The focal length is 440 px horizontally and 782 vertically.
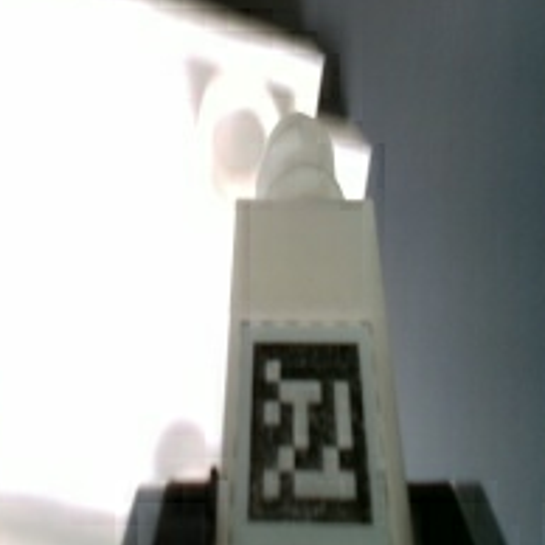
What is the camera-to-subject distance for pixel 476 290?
0.709 feet

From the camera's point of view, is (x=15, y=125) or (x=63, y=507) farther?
(x=63, y=507)

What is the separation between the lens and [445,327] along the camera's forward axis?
219mm

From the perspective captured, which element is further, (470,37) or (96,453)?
(96,453)

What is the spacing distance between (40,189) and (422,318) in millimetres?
175

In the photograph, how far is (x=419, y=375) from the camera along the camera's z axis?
0.224 meters

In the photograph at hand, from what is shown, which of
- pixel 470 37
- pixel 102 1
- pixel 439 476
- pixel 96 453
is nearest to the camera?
pixel 102 1

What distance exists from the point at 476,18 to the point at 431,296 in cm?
7.3

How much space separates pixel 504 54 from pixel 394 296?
0.247ft

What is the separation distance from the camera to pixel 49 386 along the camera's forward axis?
0.204 m

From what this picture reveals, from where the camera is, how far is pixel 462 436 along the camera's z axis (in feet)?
0.769

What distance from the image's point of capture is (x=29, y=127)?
178 millimetres

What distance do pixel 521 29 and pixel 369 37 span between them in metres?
0.067

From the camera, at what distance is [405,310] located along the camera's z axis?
21.5 centimetres

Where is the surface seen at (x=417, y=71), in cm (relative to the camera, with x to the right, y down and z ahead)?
(6.2, -4.8, 18.9)

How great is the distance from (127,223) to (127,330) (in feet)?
0.094

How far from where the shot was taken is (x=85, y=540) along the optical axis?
0.223 metres

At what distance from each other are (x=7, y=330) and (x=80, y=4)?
8.8cm

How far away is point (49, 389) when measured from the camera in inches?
8.03

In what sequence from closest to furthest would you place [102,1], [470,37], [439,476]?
1. [102,1]
2. [470,37]
3. [439,476]

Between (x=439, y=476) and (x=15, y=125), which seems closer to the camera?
(x=15, y=125)

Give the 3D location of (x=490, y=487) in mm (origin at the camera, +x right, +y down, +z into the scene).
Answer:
(120, 67, 244)

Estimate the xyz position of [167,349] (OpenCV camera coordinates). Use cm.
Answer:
(-4.9, 2.0, 20.5)
